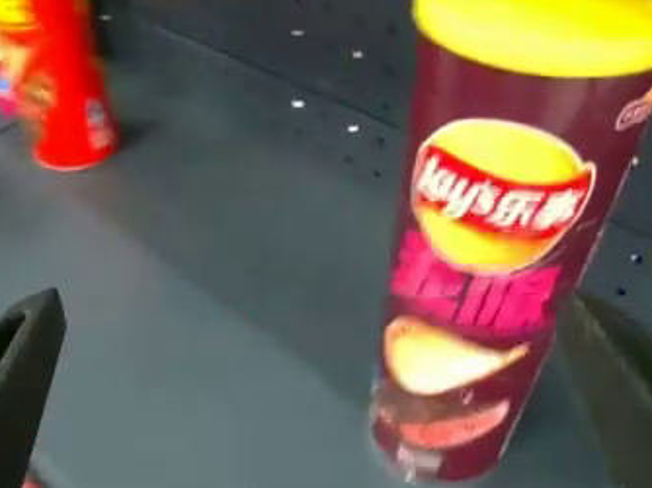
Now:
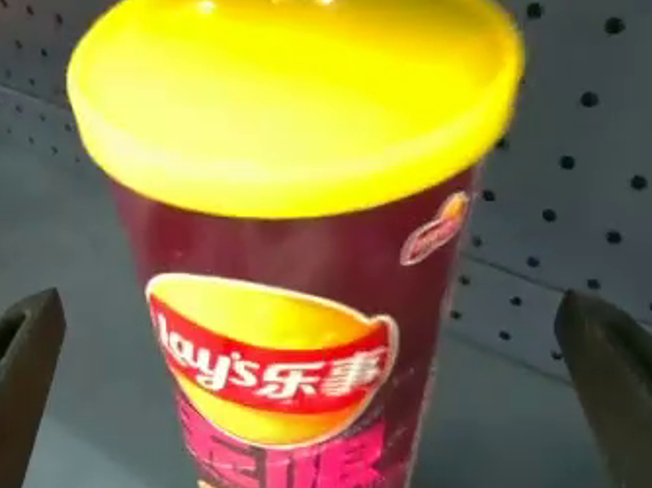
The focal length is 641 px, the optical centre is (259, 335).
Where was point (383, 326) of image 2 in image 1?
[588, 174]
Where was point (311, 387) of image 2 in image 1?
[526, 217]
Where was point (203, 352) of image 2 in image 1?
[461, 183]
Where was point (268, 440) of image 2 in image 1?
[480, 264]
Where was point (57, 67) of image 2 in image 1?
[252, 29]
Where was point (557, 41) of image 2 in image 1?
out of view
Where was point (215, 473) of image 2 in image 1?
[417, 306]
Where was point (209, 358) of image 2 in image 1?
[463, 188]
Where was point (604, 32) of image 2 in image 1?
out of view
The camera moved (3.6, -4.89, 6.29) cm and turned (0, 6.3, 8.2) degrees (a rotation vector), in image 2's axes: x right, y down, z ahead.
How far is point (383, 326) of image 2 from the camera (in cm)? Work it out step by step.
Match in image 1: (588, 174)
Lens distortion: small
Without the rotation = (588, 174) rotated by (0, -6.3, -8.2) degrees = (479, 143)
Disparity in y = 143 − 326 = -183 px
Pixels from centre = 143 − 335 = -192 px
Depth = (focal length × move down − pixels from centre × move ahead) ÷ disparity = (641 × (-4.89) − (-192) × 6.29) ÷ (-183) = (-3134.49 − (-1207.68)) ÷ (-183) = -1926.81 ÷ (-183) = 10.5 cm
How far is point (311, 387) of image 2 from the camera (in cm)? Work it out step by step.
Match in image 1: (526, 217)
Lens distortion: small
Without the rotation = (526, 217) rotated by (0, -6.3, -8.2) degrees = (428, 191)
Disparity in y = 191 − 387 = -196 px
Pixels from centre = 191 − 335 = -144 px
Depth = (focal length × move down − pixels from centre × move ahead) ÷ disparity = (641 × (-4.89) − (-144) × 6.29) ÷ (-196) = (-3134.49 − (-905.76)) ÷ (-196) = -2228.73 ÷ (-196) = 11.4 cm
